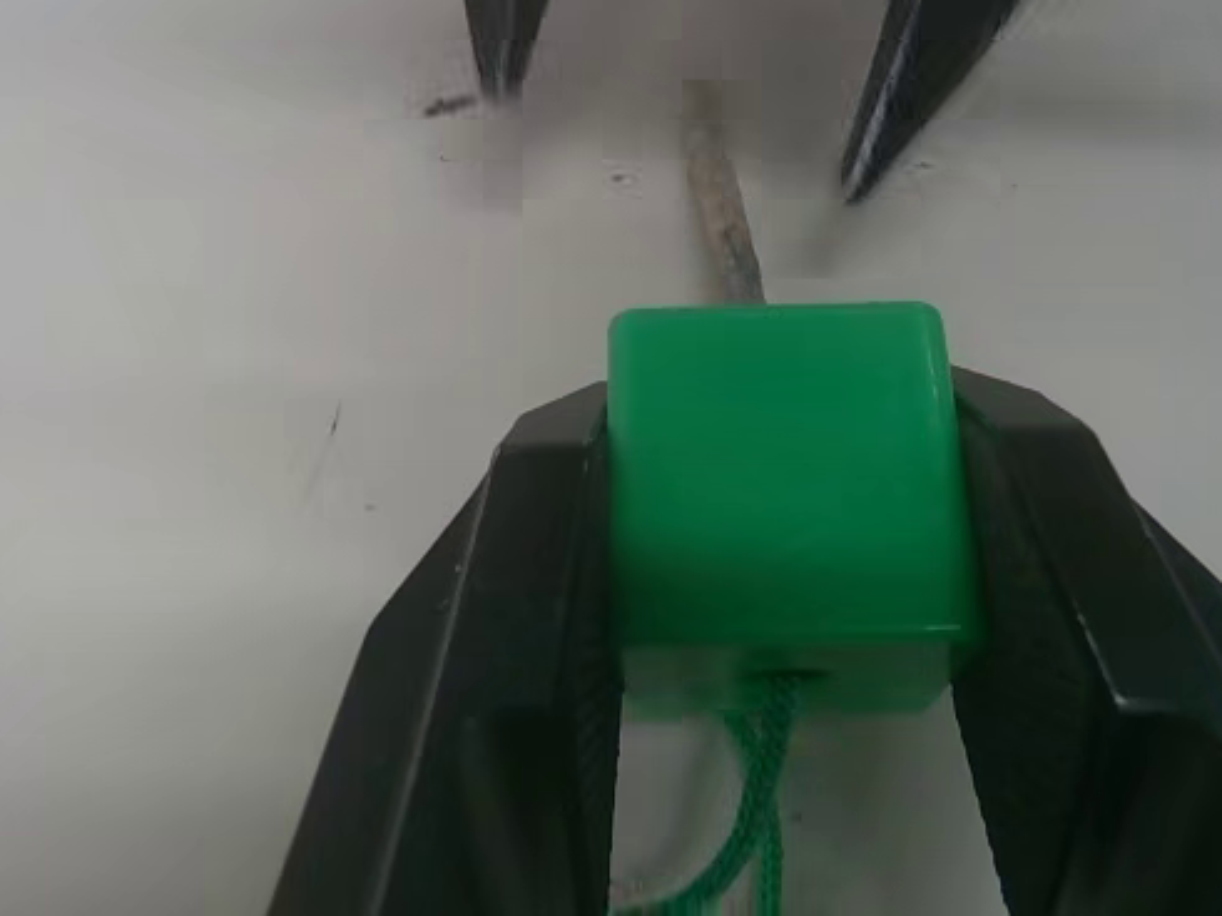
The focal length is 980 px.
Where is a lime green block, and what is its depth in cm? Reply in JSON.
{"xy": [790, 516], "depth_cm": 7.5}
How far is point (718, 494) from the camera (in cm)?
7.6
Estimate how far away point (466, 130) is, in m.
0.126
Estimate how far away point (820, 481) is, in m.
0.076
